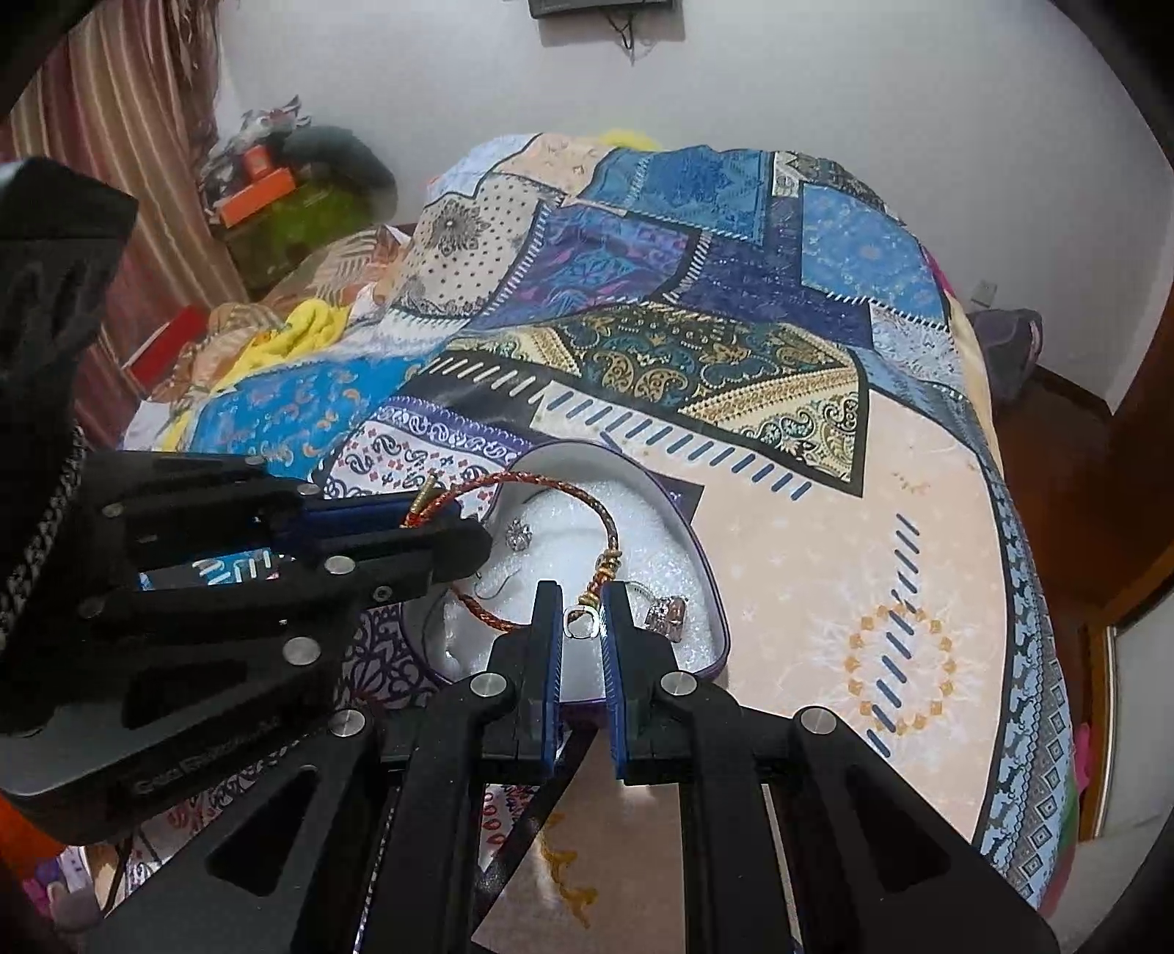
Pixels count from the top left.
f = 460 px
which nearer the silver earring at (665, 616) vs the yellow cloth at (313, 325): The silver earring.
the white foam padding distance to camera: 6 inches.
